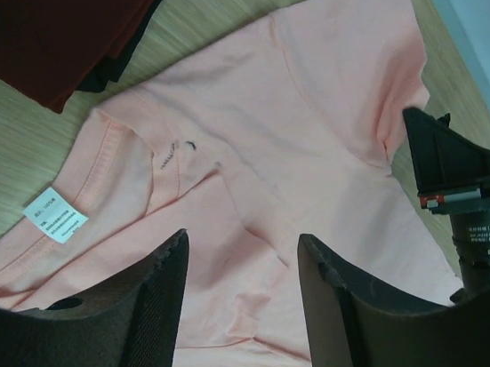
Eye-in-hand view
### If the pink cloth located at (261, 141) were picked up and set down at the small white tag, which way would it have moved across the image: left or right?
left

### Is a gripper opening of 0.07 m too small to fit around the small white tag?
nope

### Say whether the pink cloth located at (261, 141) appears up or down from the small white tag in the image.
up

